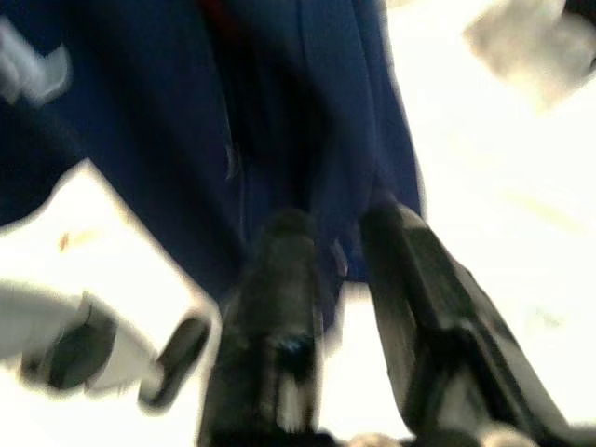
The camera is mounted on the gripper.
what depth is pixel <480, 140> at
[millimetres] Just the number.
847
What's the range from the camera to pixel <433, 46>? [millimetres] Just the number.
984
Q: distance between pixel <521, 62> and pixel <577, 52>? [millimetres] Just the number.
115
